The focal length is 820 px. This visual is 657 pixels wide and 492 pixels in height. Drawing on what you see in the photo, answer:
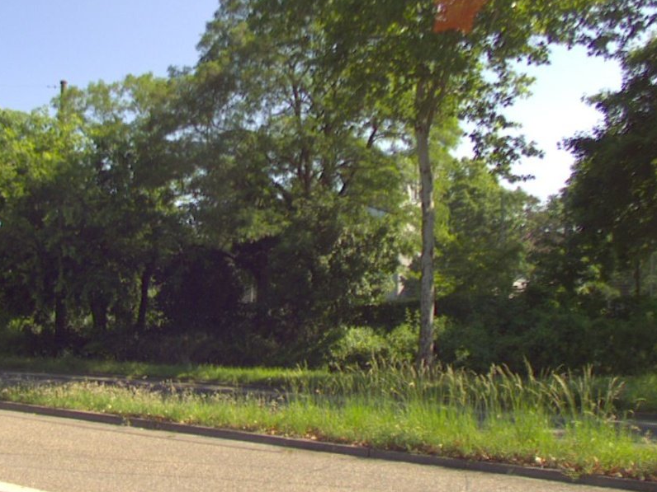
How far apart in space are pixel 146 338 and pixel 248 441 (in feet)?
58.2

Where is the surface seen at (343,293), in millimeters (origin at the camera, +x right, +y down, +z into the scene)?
(377, 1300, 23777)

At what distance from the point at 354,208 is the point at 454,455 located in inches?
628

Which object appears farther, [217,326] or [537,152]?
[217,326]

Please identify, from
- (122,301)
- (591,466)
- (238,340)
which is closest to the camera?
(591,466)

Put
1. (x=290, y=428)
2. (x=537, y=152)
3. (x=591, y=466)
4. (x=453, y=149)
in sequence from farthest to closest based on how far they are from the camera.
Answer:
(x=453, y=149) > (x=537, y=152) > (x=290, y=428) > (x=591, y=466)

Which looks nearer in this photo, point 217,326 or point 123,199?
point 123,199

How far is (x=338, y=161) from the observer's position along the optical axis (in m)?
27.8

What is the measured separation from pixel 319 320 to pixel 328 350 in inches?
206

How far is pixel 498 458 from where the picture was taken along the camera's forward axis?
8112 millimetres

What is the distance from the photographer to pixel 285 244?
22.9 meters

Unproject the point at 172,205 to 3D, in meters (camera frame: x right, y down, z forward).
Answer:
(-5.44, -1.42, 28.63)

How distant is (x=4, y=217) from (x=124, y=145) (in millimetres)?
4641

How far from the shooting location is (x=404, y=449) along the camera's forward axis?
854 cm

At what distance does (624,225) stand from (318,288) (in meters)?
9.27

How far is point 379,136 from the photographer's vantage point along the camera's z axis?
30717 millimetres

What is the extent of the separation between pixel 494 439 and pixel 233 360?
16425mm

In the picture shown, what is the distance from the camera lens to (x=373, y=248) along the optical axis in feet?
81.4

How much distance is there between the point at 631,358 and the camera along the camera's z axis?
2212 centimetres

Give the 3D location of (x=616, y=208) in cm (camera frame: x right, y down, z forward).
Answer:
(824, -100, 2702)

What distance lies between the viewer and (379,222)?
2574 cm

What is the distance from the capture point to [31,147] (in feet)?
87.0

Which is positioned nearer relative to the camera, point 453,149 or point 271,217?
point 271,217
